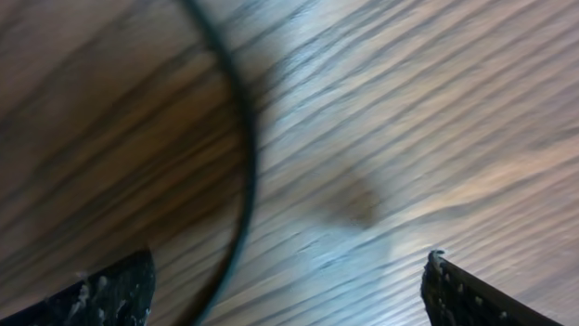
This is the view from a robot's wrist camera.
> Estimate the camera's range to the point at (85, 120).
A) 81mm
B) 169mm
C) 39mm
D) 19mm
A
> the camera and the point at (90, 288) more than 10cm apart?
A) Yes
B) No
B
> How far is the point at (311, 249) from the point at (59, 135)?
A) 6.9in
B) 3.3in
B
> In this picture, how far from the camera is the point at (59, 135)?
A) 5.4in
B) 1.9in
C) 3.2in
C
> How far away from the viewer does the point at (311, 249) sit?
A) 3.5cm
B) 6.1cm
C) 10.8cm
C
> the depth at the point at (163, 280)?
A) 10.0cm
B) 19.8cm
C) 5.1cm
A
